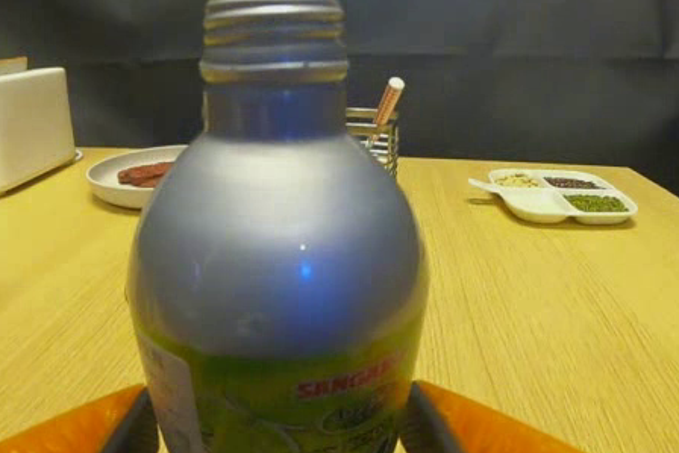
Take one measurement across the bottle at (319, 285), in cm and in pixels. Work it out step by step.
Actual size ≈ 5.9 cm
Endpoints: (131, 253), (424, 303)
Size in the image = √((424 - 131)² + (303 - 253)²) = 297 px
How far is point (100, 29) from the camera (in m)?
0.865
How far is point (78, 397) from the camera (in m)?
0.210
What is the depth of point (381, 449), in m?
0.107
